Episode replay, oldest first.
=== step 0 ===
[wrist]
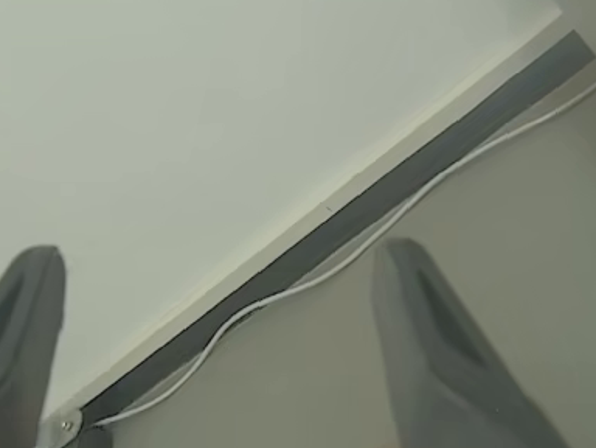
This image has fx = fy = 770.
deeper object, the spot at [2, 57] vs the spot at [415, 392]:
The spot at [2, 57]
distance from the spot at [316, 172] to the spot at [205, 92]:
158 mm
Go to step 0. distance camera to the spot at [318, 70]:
724 mm
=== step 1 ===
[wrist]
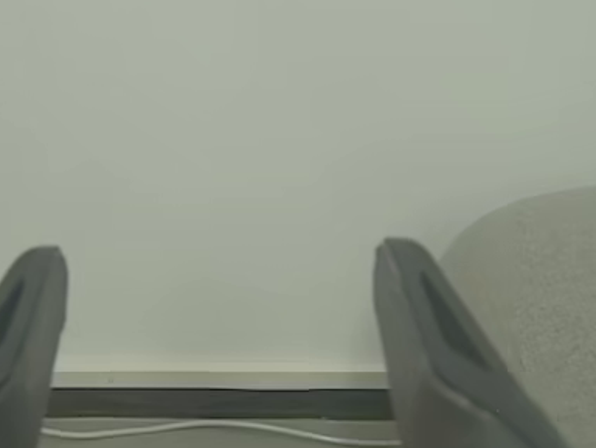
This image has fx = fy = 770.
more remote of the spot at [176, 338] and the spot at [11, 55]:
The spot at [176, 338]
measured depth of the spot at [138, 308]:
764 mm
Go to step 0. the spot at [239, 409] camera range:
852 mm
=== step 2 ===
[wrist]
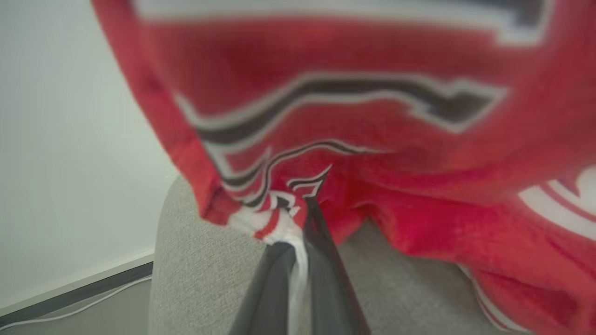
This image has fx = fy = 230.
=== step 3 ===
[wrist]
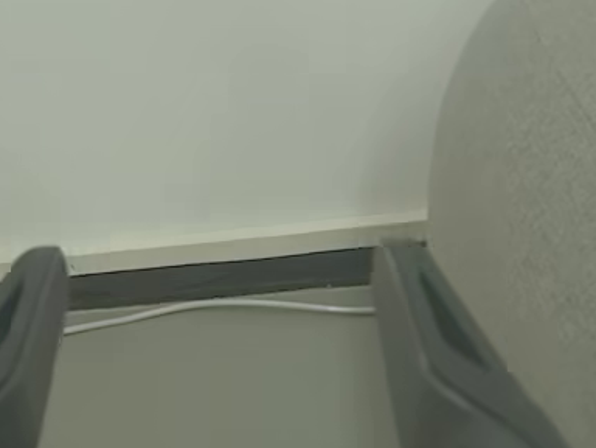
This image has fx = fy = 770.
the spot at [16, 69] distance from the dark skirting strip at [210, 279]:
251 mm
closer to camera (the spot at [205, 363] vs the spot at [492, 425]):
The spot at [492, 425]
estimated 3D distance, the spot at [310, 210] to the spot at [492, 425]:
565 mm
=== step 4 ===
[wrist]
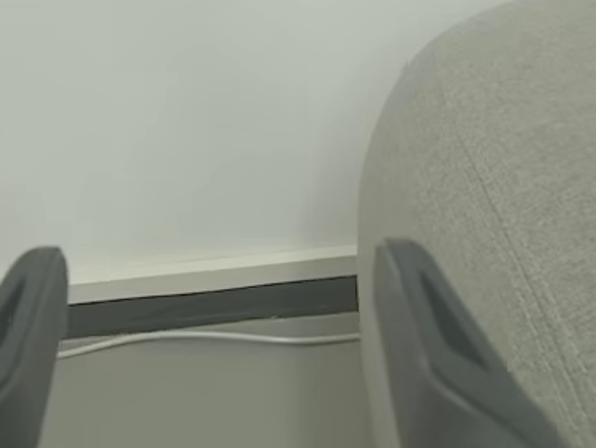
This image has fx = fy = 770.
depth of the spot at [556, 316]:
229 mm
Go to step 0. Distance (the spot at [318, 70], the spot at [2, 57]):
294 mm
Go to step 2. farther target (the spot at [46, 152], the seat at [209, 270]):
The spot at [46, 152]
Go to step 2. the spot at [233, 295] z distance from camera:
129 mm
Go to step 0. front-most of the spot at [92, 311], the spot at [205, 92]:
The spot at [205, 92]
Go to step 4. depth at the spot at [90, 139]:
580 mm
